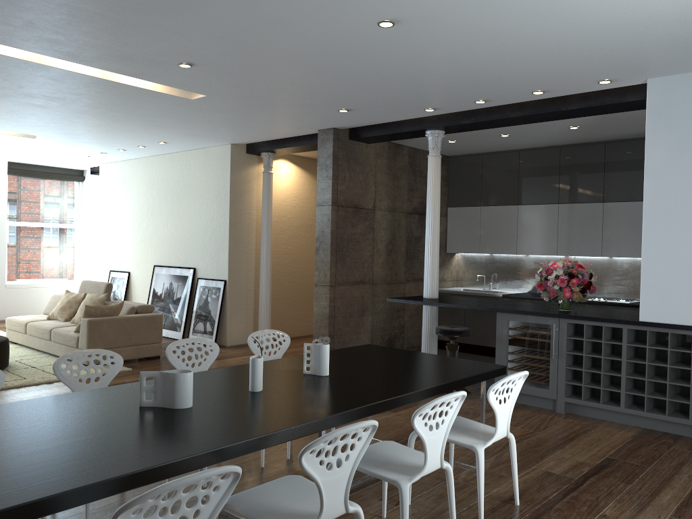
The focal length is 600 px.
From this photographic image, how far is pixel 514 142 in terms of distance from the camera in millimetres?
8144

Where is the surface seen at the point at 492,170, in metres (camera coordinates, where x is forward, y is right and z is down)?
(8.96, 2.20, -1.33)

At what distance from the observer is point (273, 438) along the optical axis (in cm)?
247

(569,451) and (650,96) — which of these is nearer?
(569,451)

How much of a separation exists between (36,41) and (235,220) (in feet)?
15.0

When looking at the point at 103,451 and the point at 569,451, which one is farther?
the point at 569,451

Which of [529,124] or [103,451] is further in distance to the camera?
[529,124]

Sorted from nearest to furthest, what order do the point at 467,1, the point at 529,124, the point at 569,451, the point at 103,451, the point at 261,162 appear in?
the point at 103,451, the point at 467,1, the point at 569,451, the point at 529,124, the point at 261,162

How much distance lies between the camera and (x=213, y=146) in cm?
908

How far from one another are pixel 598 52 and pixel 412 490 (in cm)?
339

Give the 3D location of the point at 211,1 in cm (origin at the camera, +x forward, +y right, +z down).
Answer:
(370, -83, -159)

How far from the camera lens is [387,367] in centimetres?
386

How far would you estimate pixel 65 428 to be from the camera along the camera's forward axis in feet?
8.02

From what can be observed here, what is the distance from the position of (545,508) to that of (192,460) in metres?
2.31

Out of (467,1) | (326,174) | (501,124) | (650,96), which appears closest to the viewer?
(467,1)

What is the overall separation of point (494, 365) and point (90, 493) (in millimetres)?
2789

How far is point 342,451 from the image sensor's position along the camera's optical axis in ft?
14.5

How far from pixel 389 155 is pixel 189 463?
6.65m

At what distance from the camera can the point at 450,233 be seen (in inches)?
372

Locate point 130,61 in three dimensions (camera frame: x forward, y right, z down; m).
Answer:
(4.96, -1.78, -1.64)

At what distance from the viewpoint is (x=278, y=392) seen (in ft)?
10.3

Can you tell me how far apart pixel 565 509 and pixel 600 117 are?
14.9ft

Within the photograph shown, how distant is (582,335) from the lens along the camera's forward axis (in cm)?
571
